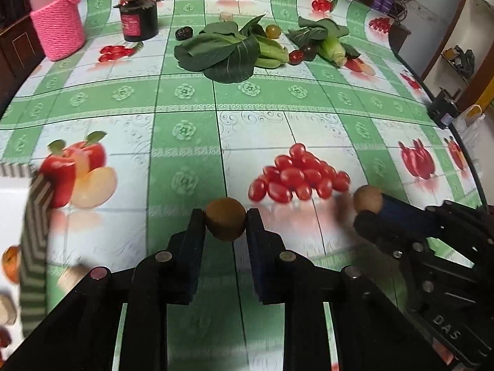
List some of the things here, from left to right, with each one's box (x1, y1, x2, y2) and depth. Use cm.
- red cherry tomato: [248, 179, 267, 202]; 16.1 cm
- red cherry tomato: [263, 166, 280, 183]; 17.0 cm
- red cherry tomato: [267, 182, 293, 203]; 16.1 cm
- red cherry tomato: [274, 155, 293, 171]; 17.6 cm
- red cherry tomato: [280, 167, 305, 190]; 16.9 cm
- red cherry tomato: [289, 143, 306, 160]; 18.4 cm
- red cherry tomato: [295, 183, 312, 201]; 16.3 cm
- red cherry tomato: [303, 169, 323, 188]; 17.1 cm
- red cherry tomato: [316, 178, 333, 199]; 16.6 cm
- red cherry tomato: [320, 161, 337, 181]; 17.6 cm
- red cherry tomato: [333, 171, 350, 192]; 17.1 cm

